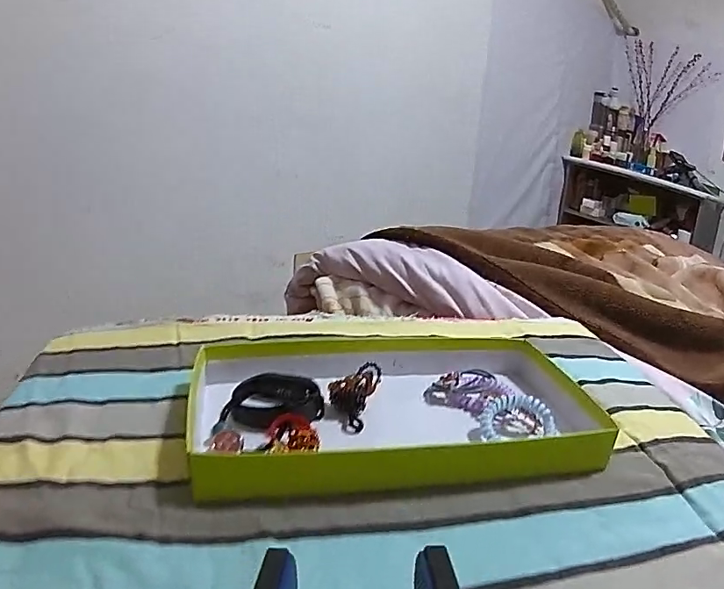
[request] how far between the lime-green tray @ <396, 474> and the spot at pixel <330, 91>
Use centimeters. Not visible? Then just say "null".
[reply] 142.3
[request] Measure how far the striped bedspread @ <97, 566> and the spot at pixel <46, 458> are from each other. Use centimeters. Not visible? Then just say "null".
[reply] 11.1
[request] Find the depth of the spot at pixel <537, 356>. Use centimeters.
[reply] 44.1
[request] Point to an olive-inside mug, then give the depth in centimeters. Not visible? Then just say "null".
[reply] null
